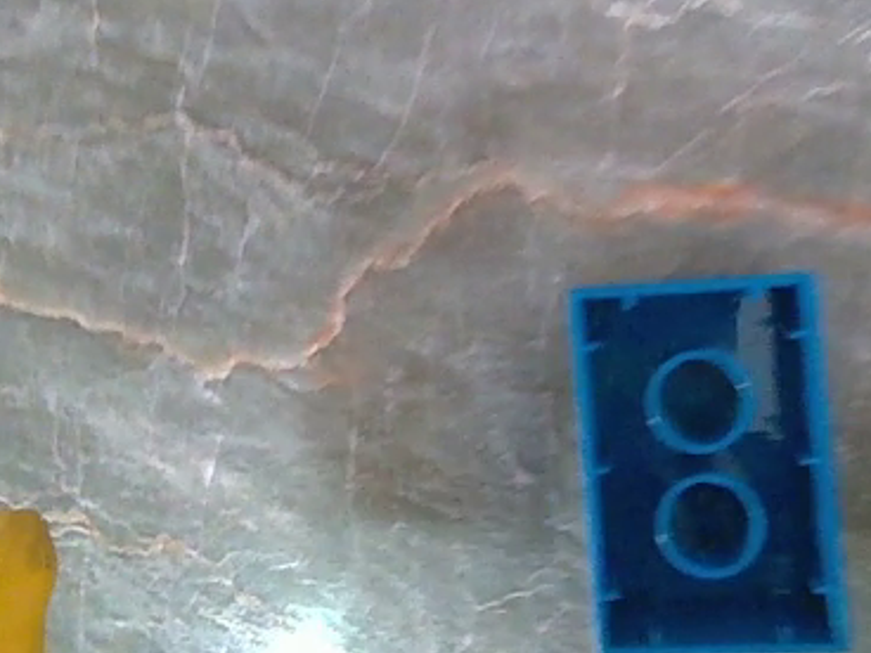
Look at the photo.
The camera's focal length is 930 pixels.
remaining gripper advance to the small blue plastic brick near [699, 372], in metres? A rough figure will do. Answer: The along-axis distance from the fingertips to the small blue plastic brick near [699, 372] works out to 0.03 m.
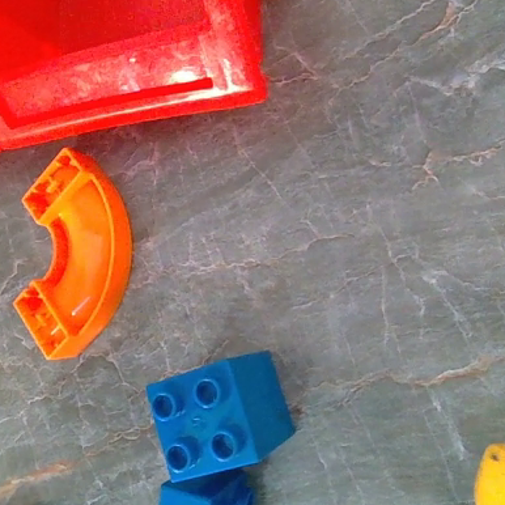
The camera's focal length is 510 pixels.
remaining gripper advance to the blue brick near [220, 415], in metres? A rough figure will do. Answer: The along-axis distance from the fingertips to the blue brick near [220, 415] works out to 0.05 m.
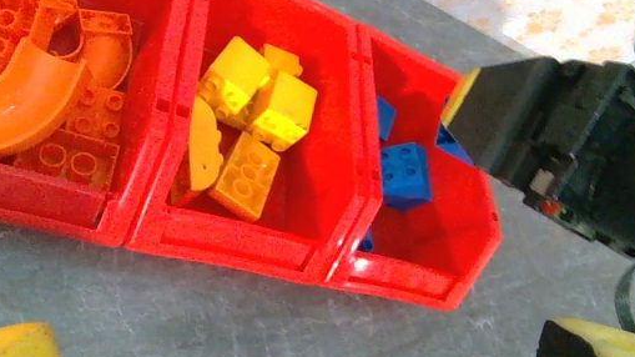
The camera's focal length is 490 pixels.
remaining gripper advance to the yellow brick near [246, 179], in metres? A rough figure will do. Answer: The along-axis distance from the fingertips to the yellow brick near [246, 179] works out to 0.20 m.
